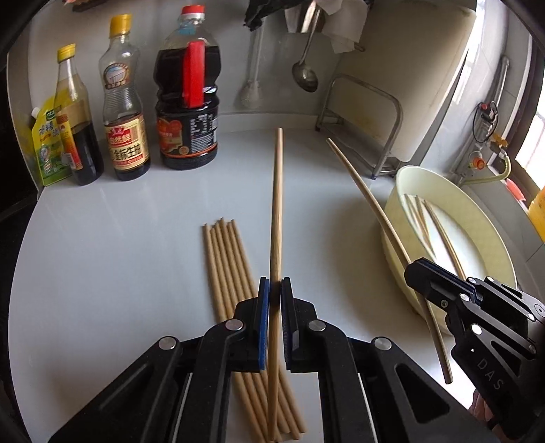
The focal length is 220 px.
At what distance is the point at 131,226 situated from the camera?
225 mm

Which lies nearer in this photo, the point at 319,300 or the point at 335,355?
the point at 335,355

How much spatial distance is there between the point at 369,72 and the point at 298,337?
47.2cm

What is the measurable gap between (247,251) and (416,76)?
1.326 feet

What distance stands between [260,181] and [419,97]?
0.315 metres

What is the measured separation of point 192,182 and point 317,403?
312 mm

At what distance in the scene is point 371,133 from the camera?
1.193ft

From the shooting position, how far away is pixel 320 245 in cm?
25.3

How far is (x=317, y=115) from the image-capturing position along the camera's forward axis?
0.485m

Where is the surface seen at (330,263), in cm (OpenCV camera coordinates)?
(6.6, 4.8, 23.6)

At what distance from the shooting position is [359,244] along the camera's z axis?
26.3cm

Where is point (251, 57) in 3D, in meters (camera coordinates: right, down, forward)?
(-0.041, -0.322, 0.326)

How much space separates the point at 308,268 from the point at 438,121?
378 millimetres

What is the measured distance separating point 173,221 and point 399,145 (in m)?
0.377

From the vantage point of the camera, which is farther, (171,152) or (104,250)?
(171,152)

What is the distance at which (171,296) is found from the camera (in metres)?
0.180

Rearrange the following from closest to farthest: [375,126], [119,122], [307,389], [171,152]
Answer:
[307,389] → [119,122] → [171,152] → [375,126]

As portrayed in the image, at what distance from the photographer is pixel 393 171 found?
39.5cm

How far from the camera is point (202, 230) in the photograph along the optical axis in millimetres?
240

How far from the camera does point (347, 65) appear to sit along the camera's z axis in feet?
1.213

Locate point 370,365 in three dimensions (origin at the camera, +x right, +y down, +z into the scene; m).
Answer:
(0.036, 0.053, 0.060)

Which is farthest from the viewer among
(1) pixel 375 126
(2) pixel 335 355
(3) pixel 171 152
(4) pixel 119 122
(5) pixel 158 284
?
(1) pixel 375 126

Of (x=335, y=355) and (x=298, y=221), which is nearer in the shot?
(x=335, y=355)
